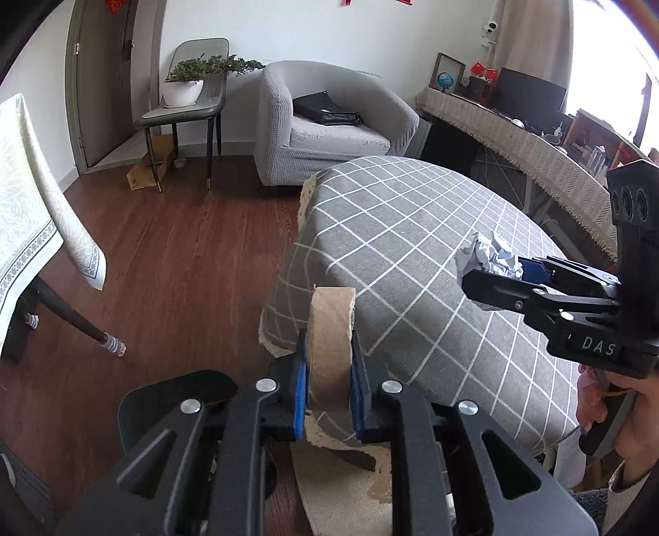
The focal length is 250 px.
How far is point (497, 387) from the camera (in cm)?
14.2
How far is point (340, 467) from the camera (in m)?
0.476
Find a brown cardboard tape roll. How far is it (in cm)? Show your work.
Pixel: (333, 304)
Edges: (306, 347), (350, 349)
Size in pixels = √((350 - 306)² + (349 - 347)²) = 44 px
True size ≈ 1.8 cm
Depth = focal length × true size / size in pixels = 250 × 1.8 / 44 = 10.2 cm
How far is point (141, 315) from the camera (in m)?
0.645
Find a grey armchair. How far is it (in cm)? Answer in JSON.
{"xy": [293, 147], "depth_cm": 93.9}
